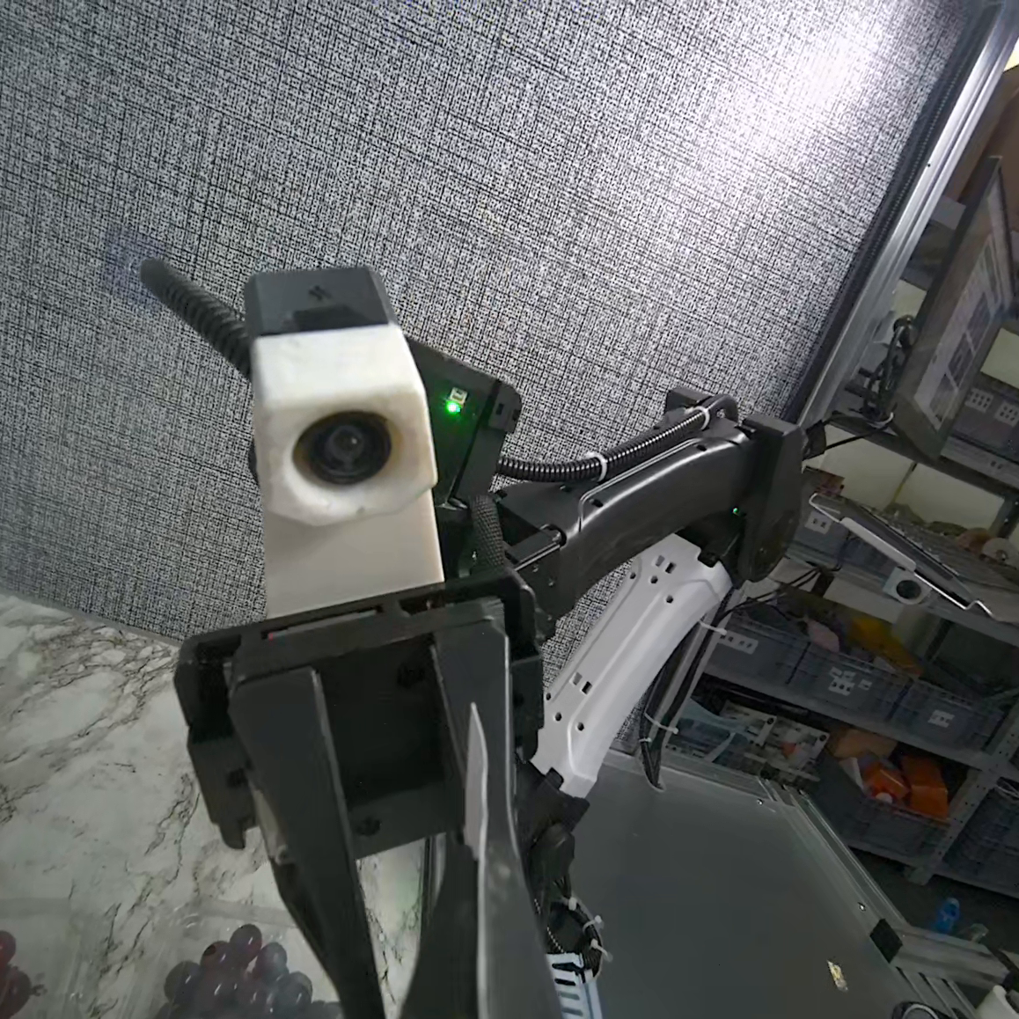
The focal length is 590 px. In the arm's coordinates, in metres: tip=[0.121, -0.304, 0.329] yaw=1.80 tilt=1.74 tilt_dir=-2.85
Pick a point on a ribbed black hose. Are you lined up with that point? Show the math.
Ribbed black hose: at (639, 449)
Spot straight below the gripper: below the picture
Gap right in the picture ≈ 0.085 m
Gap up in the picture ≈ 0.270 m
Picture right, in the arm's axes = (cos(yaw), sin(yaw)) = (cos(1.80), sin(1.80)) = (-0.227, 0.974)
Picture up, in the arm's axes = (-sin(yaw), cos(yaw)) = (-0.974, -0.227)
Move = gap right × picture right + gap up × picture up = 0.085 × (-0.227, 0.974) + 0.270 × (-0.974, -0.227) = (-0.282, 0.021) m
Goal = tip + move = (0.121, -0.304) + (-0.282, 0.021) = (-0.161, -0.283) m
Distance to move = √((-0.282)² + 0.021²) = 0.283 m
Lined up (within 0.02 m)? 0.283 ≥ 0.02, so no
